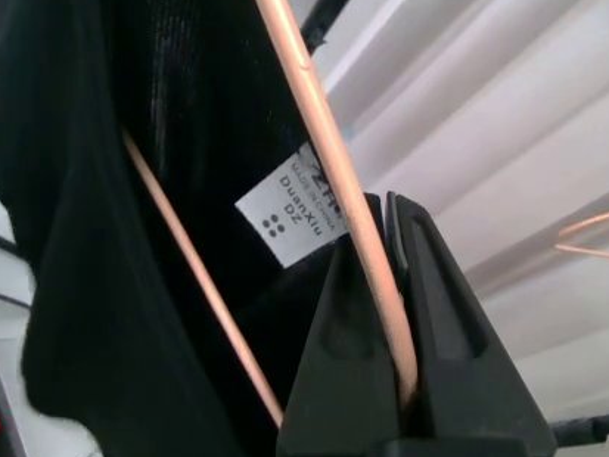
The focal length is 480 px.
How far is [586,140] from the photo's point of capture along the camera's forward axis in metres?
0.920

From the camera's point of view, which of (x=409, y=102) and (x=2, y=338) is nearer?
(x=2, y=338)

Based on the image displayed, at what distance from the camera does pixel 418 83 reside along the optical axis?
1277 millimetres

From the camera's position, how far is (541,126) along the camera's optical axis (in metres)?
0.998

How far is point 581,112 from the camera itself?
92.4cm

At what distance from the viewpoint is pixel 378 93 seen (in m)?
1.397

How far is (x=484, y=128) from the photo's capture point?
1123 mm

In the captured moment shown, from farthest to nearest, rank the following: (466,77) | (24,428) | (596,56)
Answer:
(466,77) > (596,56) > (24,428)

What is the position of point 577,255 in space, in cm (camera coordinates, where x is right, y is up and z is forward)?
(57.8, -5.8, 96.0)

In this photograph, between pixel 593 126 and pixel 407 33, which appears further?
pixel 407 33

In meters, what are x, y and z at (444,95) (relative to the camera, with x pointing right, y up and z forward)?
(0.366, 0.347, 1.208)

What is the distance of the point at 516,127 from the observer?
1.050 m

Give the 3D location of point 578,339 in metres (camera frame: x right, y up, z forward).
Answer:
(0.602, -0.245, 0.995)

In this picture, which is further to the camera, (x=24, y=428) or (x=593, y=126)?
(x=593, y=126)

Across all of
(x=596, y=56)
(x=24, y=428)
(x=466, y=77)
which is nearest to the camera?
(x=24, y=428)

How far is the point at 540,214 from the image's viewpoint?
1.027 meters

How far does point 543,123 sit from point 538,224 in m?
0.225

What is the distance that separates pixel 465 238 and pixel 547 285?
248mm

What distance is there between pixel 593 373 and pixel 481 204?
459 mm

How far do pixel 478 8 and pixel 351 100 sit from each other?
49.5cm

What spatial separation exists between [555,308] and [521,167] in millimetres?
329

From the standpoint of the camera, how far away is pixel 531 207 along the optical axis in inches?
41.07

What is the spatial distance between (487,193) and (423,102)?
31.3cm
